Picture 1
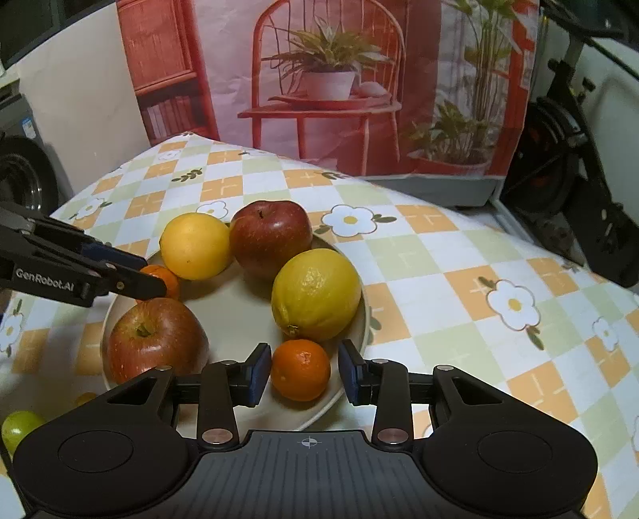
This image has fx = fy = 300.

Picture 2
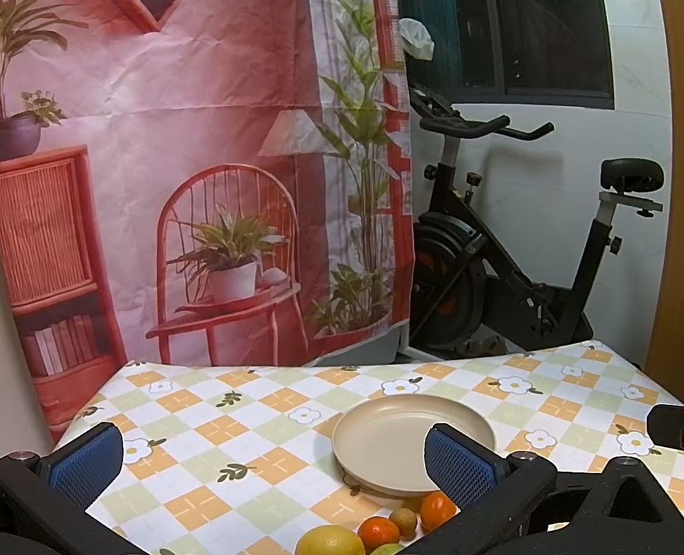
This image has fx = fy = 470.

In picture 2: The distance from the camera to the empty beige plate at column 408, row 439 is 0.55 m.
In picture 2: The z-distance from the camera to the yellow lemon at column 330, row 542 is 0.34 m.
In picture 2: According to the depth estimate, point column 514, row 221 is 1.72 m from the camera.
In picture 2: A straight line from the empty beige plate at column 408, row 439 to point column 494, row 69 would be 1.68 m long.
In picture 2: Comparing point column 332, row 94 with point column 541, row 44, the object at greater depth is point column 541, row 44.
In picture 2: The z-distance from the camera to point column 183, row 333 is 1.06 m.
